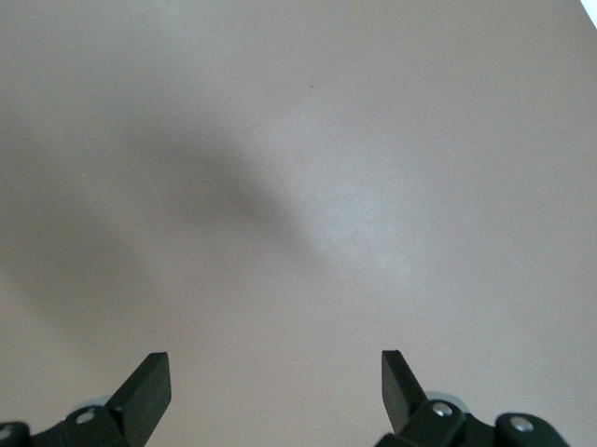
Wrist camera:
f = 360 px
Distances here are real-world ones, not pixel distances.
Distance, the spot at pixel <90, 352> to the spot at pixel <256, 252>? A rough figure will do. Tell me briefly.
~227 millimeters
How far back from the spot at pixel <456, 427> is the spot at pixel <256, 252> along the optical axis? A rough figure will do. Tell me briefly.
Estimated 309 millimeters.
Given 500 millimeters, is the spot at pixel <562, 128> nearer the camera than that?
Yes.
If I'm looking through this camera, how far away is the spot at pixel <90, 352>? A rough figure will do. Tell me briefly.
Roughly 415 millimeters from the viewpoint.
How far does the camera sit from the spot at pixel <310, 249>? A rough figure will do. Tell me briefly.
405 millimeters or so.
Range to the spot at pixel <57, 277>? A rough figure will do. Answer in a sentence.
The depth is 407 millimeters.
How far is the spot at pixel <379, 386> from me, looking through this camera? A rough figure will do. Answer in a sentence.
That's 419 millimeters.
